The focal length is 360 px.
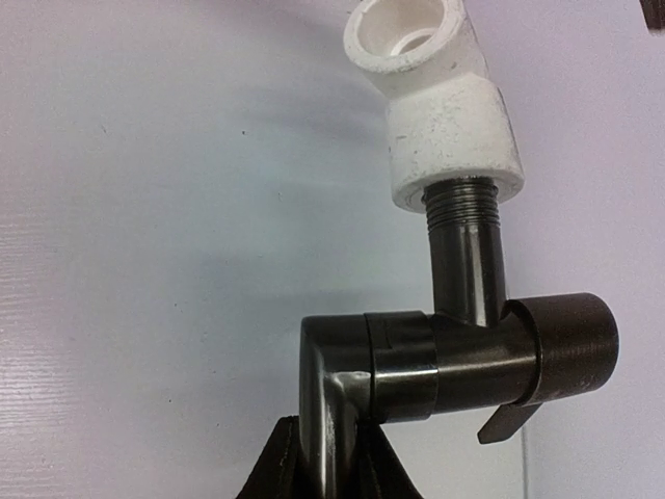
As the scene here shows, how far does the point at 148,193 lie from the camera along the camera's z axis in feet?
0.77

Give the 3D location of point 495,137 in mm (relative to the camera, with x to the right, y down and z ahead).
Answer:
(42, -28, 79)

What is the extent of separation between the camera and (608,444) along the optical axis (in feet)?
1.16

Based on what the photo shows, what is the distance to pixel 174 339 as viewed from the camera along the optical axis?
0.22 meters

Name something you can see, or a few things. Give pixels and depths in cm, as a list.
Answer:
- white plastic fitting (436, 115): 8.3 cm
- black metal faucet (457, 359): 7.3 cm

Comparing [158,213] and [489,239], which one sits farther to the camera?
[158,213]

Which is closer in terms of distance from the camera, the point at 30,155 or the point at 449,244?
the point at 449,244

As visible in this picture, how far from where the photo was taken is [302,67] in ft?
1.18

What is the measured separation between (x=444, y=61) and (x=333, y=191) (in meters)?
0.26

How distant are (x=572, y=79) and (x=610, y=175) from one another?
0.522ft

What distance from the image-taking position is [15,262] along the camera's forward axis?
0.17 metres

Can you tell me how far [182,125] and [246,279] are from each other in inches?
5.30

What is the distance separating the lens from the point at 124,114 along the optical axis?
233mm

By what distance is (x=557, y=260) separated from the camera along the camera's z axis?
45.2cm

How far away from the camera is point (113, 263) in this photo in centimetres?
20.9

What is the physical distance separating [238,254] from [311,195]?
0.09m

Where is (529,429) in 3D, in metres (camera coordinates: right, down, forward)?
(0.330, 0.290, 0.465)

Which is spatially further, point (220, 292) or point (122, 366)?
point (220, 292)
